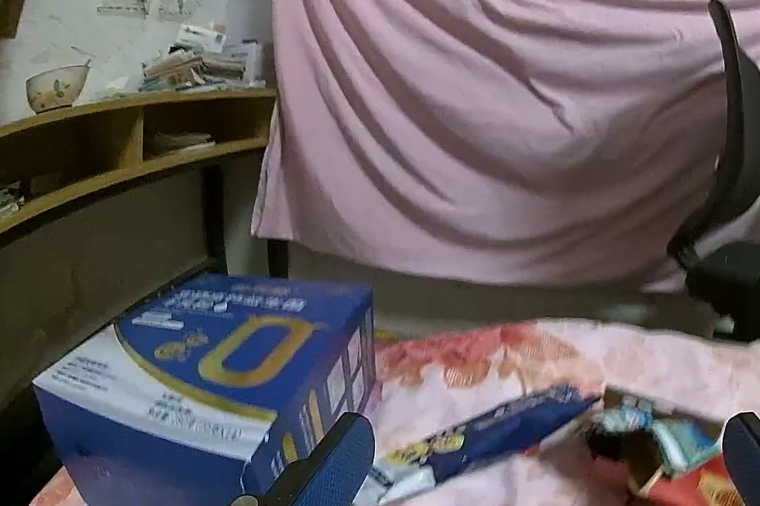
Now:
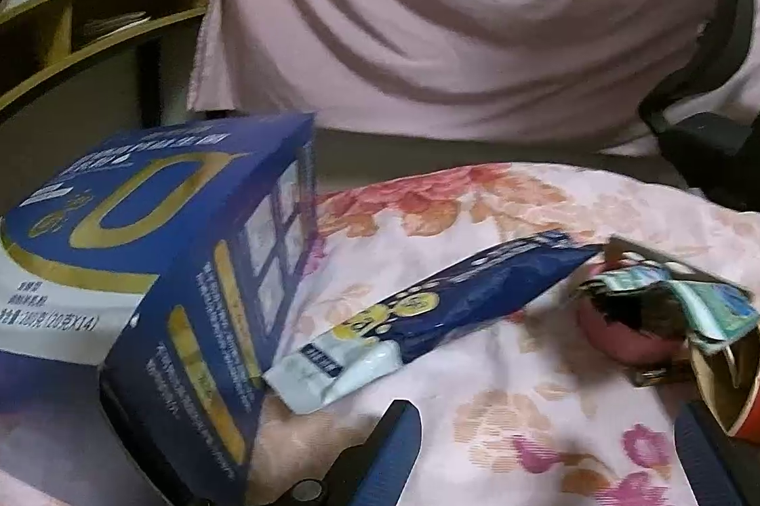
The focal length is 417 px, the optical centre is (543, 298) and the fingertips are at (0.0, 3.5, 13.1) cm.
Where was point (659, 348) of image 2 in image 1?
[637, 477]
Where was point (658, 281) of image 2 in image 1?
[642, 423]
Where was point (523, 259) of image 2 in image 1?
[533, 411]
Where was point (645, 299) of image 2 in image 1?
[624, 435]
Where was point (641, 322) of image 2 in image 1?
[623, 457]
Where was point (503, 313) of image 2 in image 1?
[515, 450]
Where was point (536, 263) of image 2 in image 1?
[545, 413]
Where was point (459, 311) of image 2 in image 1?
[480, 449]
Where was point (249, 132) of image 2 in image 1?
[322, 301]
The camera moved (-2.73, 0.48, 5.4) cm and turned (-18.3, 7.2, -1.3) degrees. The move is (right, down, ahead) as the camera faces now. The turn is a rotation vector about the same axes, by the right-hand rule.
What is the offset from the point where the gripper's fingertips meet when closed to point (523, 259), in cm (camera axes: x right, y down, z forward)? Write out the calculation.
Same point in image 1: (533, 411)
Lens distortion: small
Corrected for the turn = (533, 411) rotated by (18.3, -7.2, 1.3) degrees = (480, 275)
Parallax in x = 480 - 523 = -43 px
Pixels from centre = 480 - 543 = -63 px
Depth = (focal length · move right - pixels from centre · move ahead) / parallax = (417 · (-2.73) - (-63) · 5.4) / (-43) = (-1138.41 - (-340.2)) / (-43) = -798.21 / (-43) = 18.6 cm
Right of the camera = (x - centre x) · depth / focal length = (523 - 543) · 18.6 / 417 = -0.9 cm
Down from the camera = (y - centre y) · depth / focal length = (259 - 298) · 18.6 / 417 = -1.7 cm
From the fingertips = (right, down, depth) - fingertips = (-0.9, -1.7, 18.6) - (0.0, 3.5, 13.1) = (-0.9, -5.2, 5.5) cm
Between the fingers? no
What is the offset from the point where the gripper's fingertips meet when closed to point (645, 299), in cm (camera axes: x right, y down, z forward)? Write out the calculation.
Same point in image 1: (624, 435)
Lens distortion: small
Corrected for the turn = (624, 435) rotated by (18.3, -7.2, 1.3) degrees = (566, 297)
Parallax in x = 566 - 645 = -79 px
Pixels from centre = 566 - 543 = 23 px
Depth = (focal length · move right - pixels from centre · move ahead) / parallax = (417 · (-2.73) - 23 · 5.4) / (-79) = (-1138.41 - 124.2) / (-79) = -1262.61 / (-79) = 16.0 cm
Right of the camera = (x - centre x) · depth / focal length = (645 - 543) · 16.0 / 417 = 3.9 cm
Down from the camera = (y - centre y) · depth / focal length = (299 - 298) · 16.0 / 417 = 0.0 cm
From the fingertips = (right, down, depth) - fingertips = (3.9, 0.0, 16.0) - (0.0, 3.5, 13.1) = (3.9, -3.5, 2.9) cm
Between the fingers? no
